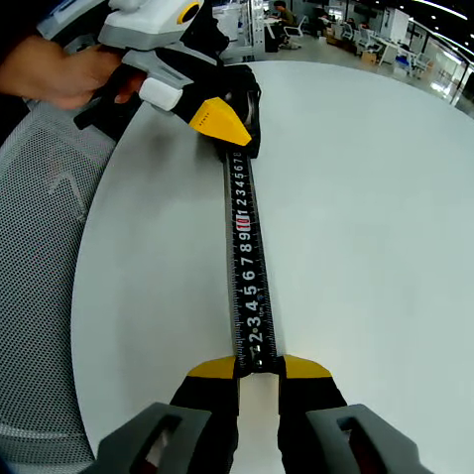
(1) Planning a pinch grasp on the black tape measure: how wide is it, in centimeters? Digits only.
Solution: 2.2
